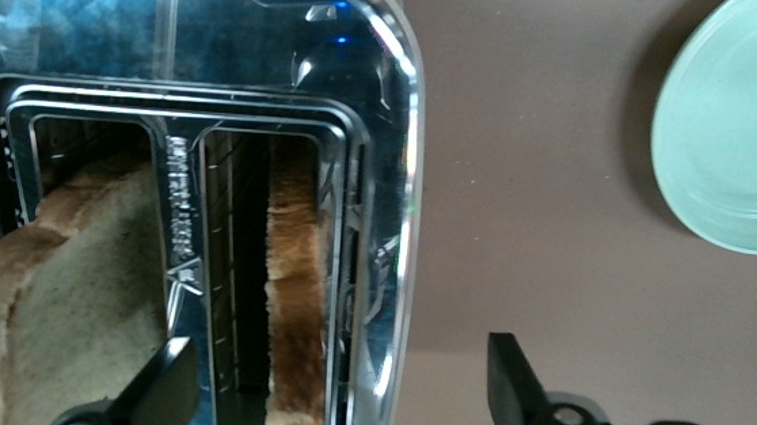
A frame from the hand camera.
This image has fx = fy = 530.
Q: My fingers need to get to the thick slice @ [63, 295]. Left or right, up or down, forward or back, by how much each? Round it.
A: Left 0.08 metres, up 0.02 metres, back 0.01 metres
Q: Work out how far the thin slice @ [295, 310] is from the camera's viewpoint. Round it.
A: 0.15 metres
Q: As seen by the hand camera, should the hand move up or down to line up on the thin slice @ [295, 310]?
A: Up
